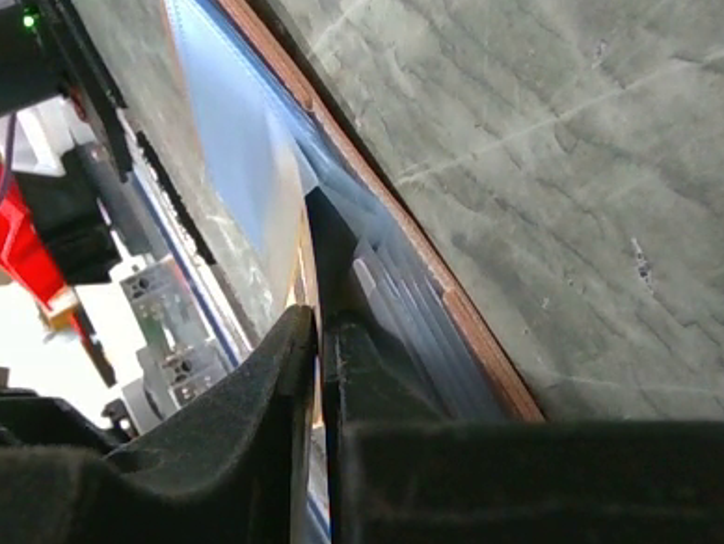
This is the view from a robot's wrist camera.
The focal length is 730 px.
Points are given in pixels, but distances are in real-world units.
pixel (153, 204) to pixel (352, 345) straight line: 0.35 metres.
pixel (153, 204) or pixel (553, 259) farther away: Pixel (153, 204).
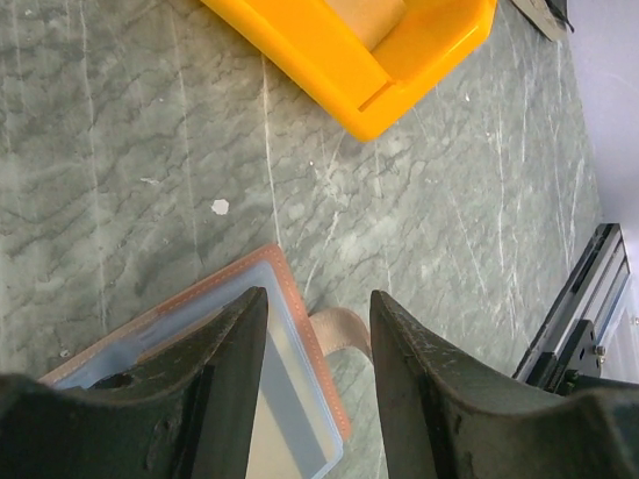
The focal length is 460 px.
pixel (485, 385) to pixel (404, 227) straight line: 0.20 metres.
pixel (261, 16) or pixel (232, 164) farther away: Pixel (232, 164).
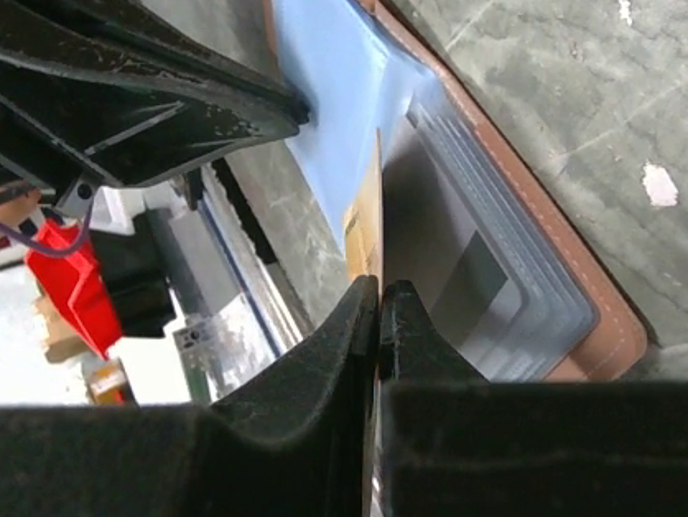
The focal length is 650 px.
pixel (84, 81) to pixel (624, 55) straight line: 0.18 metres.
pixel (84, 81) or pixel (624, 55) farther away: Pixel (84, 81).
